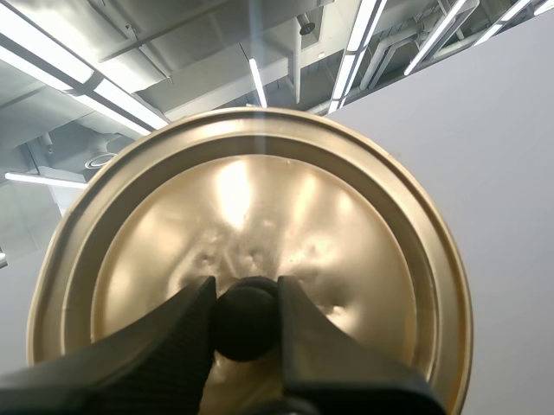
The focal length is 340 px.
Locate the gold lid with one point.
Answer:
[252, 251]

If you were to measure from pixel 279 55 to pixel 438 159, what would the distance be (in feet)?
9.528

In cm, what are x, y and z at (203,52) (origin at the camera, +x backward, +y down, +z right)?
(-244.8, -113.1, -58.0)

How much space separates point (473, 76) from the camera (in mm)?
385

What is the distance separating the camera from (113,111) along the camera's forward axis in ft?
5.239

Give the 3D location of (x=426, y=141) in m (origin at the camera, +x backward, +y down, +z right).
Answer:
(-0.384, -0.075, 0.164)

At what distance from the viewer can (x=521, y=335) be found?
328 millimetres

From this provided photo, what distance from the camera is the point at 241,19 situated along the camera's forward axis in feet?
7.474

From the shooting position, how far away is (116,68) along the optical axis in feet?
7.490

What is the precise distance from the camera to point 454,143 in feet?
1.248

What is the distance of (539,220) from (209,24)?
2.357m

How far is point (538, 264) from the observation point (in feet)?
1.108

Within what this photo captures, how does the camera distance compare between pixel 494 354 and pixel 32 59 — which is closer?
pixel 494 354

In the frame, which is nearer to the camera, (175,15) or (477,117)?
(477,117)

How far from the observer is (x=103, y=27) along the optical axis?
1.963 metres

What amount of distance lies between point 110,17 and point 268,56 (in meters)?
1.342

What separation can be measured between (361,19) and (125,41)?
1.466m

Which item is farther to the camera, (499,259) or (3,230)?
(3,230)
